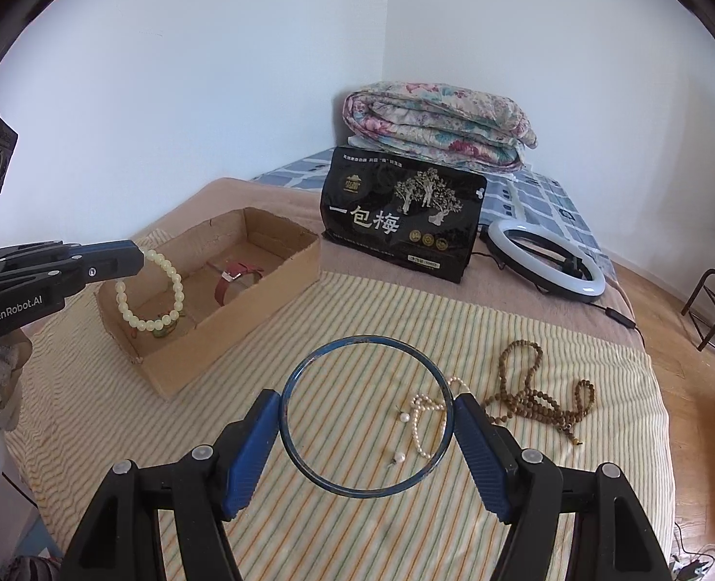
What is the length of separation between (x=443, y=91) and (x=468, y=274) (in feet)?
2.848

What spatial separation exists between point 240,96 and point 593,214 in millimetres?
1726

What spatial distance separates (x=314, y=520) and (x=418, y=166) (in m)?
0.410

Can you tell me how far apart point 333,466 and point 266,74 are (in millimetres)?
943

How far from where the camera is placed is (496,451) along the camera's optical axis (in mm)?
66

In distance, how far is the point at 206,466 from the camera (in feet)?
0.196

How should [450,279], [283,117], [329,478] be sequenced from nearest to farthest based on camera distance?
[329,478] < [450,279] < [283,117]

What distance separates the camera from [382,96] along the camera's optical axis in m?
0.960

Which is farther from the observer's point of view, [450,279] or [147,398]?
[450,279]

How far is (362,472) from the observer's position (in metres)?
0.202

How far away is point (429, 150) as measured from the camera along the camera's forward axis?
1.052 metres

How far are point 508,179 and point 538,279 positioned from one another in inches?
31.71

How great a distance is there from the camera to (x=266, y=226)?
41.8cm

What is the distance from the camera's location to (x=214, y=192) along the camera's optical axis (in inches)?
24.75

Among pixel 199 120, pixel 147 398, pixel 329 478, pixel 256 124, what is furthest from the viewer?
pixel 256 124

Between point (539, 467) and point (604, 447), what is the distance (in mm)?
280

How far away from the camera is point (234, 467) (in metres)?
0.061

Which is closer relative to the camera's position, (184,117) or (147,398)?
(147,398)

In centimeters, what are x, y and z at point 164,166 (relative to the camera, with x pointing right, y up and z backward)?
(-42.8, 28.5, -52.3)

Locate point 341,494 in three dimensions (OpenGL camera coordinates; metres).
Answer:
(-0.006, -0.074, -0.091)

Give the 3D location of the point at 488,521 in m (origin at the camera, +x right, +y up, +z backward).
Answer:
(0.104, -0.179, -0.165)

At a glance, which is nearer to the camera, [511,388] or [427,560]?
[427,560]

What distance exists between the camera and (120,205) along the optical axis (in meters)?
0.451
